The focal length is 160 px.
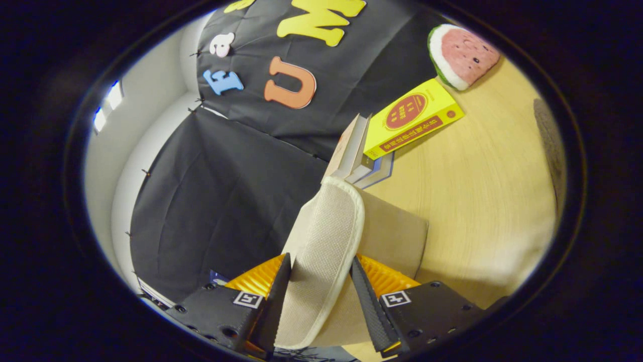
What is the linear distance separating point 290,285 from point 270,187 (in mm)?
990

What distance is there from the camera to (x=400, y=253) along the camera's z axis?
152mm

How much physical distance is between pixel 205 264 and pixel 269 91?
54.35 inches

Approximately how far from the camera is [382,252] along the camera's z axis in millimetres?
139

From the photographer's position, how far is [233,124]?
1065 mm

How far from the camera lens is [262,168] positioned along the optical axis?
1.044 meters

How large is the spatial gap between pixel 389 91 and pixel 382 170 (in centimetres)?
44.1

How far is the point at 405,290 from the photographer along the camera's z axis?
2.44 inches

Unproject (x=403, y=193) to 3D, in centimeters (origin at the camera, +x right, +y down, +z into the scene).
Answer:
(15.7, 2.3, 30.2)

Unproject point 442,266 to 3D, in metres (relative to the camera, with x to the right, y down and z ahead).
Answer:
(0.145, 0.117, 0.133)

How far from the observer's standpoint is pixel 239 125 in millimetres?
1070

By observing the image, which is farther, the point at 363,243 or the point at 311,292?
the point at 363,243

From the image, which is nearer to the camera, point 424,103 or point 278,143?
point 424,103

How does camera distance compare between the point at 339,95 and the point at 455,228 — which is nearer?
the point at 455,228

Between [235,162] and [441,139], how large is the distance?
117.4cm

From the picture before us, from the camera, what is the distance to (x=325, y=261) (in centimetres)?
11.0

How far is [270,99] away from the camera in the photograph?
0.804 m

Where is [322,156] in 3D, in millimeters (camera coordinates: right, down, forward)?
(-24, -213, 1091)

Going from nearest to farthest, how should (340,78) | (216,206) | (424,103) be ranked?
(424,103), (340,78), (216,206)

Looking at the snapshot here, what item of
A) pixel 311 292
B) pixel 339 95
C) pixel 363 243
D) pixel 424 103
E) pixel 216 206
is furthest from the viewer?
pixel 216 206

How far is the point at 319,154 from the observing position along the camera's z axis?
3.546 ft

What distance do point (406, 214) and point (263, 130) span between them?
117.0 cm

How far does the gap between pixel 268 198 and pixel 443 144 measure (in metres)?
1.004
